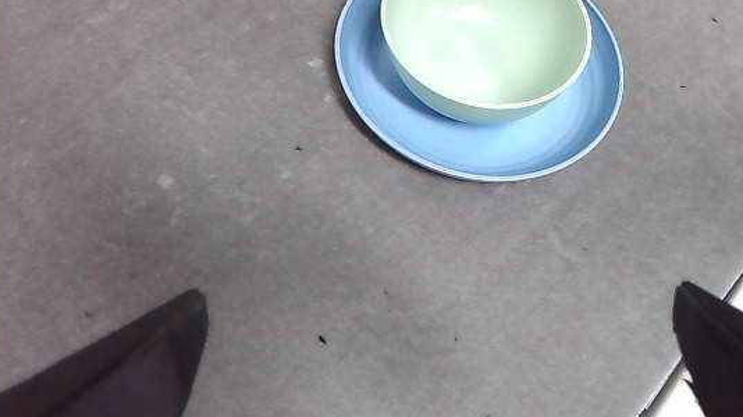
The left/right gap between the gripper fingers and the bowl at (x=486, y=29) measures 3.1cm right.
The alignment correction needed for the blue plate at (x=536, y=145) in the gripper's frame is 6.1cm right and 7.3cm down.
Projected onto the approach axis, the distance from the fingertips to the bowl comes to 36.2cm.
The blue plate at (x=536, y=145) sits 30.8cm from the gripper's fingertips.
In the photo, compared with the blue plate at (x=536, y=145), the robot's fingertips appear lower.
